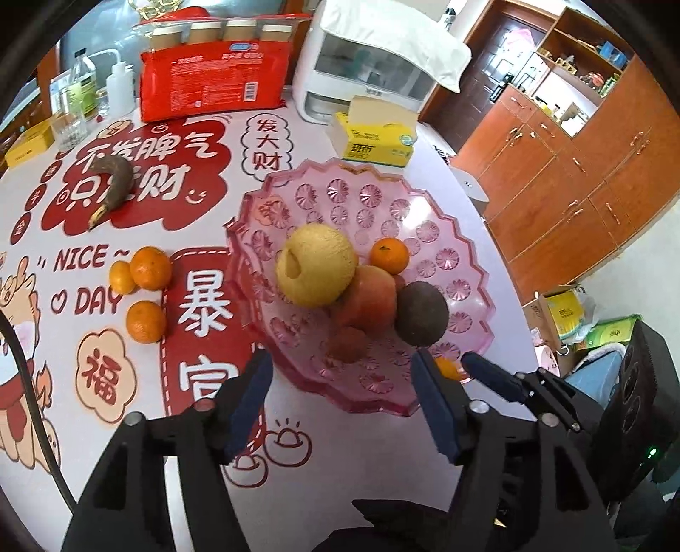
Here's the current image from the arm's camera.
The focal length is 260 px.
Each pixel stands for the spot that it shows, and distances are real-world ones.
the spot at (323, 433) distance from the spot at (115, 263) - 0.260 metres
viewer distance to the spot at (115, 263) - 0.187 metres
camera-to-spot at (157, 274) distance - 0.196 metres
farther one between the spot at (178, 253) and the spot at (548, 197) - the spot at (548, 197)
